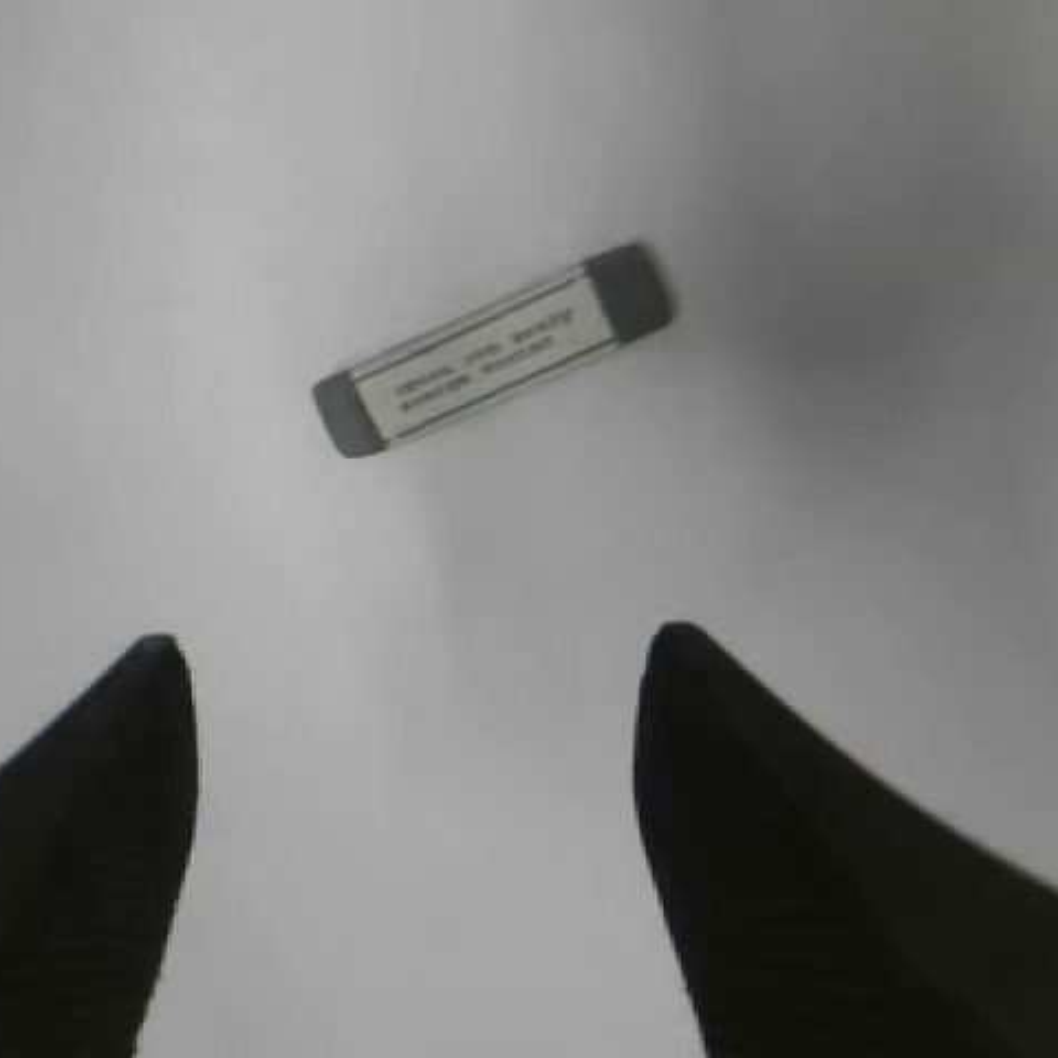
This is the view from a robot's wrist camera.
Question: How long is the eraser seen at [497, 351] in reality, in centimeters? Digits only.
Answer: 6.3

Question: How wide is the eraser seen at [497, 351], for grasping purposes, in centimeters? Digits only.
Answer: 1.5

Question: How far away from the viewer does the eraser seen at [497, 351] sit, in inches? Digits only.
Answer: 7.1

